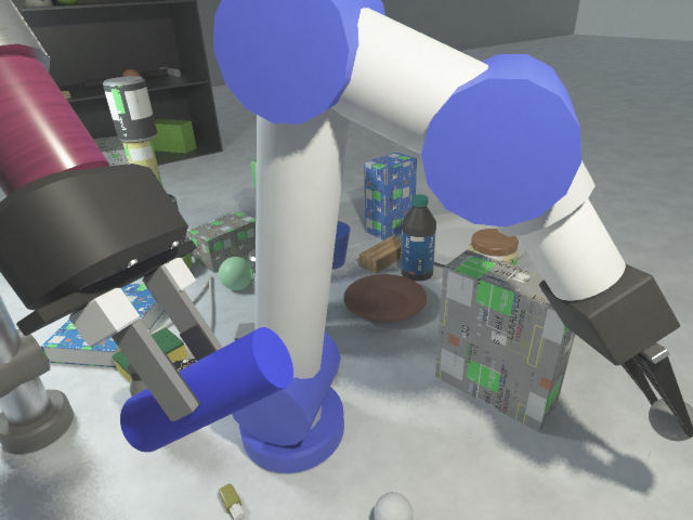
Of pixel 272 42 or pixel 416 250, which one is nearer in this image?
pixel 272 42

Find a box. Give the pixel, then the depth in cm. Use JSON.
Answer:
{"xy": [501, 338], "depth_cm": 60.6}

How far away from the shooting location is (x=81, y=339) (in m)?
0.779

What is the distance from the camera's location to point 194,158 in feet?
5.593

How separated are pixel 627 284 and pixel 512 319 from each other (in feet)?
0.710

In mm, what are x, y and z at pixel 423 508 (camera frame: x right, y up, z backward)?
(89, -286, -544)

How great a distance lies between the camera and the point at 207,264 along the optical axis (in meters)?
1.018

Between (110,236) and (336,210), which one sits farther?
(336,210)

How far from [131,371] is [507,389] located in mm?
492

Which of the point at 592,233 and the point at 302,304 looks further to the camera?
the point at 302,304

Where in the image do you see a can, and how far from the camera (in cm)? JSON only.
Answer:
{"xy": [130, 108], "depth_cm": 88.5}

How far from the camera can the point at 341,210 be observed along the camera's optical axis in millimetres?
1266

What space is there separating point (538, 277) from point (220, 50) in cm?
44.8

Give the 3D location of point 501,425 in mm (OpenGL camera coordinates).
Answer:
(211, -224, -641)

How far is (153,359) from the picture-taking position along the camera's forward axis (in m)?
0.208

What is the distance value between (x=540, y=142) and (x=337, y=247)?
67.7cm

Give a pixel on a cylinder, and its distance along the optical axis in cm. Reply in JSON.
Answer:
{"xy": [213, 388], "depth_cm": 21.5}

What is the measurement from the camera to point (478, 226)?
44.79 inches

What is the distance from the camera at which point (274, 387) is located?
0.213m

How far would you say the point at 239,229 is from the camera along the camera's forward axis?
3.358 ft
